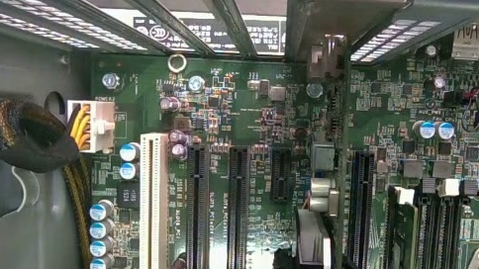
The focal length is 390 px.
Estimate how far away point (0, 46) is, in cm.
13.8
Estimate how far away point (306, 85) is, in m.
0.195
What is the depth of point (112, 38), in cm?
15.1
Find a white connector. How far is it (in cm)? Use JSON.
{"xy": [101, 127], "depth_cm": 17.5}
